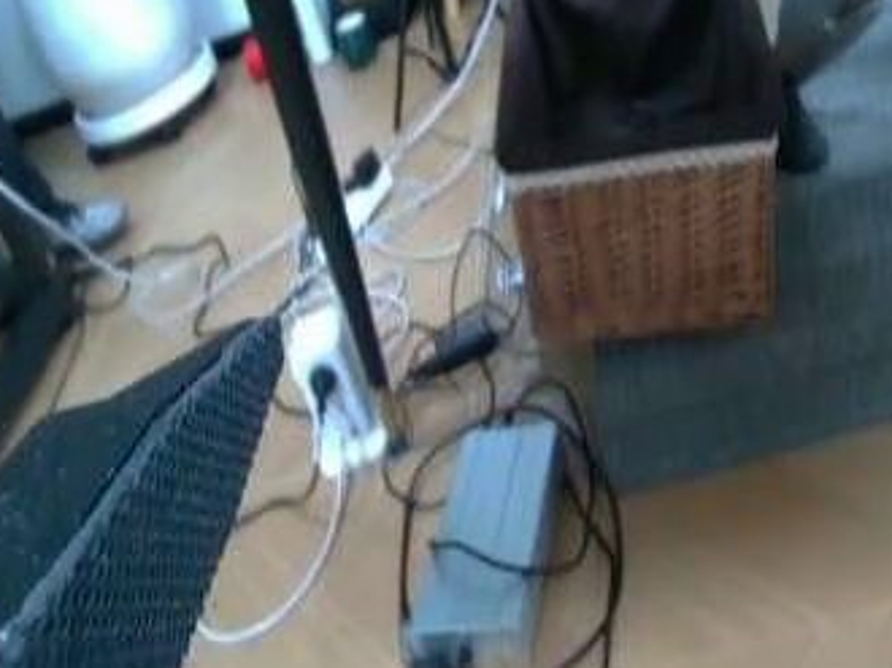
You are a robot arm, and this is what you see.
The maximum extent of the wicker basket is roughly 30.3 cm.
The wicker basket appears at a camera distance of 101.9 cm.
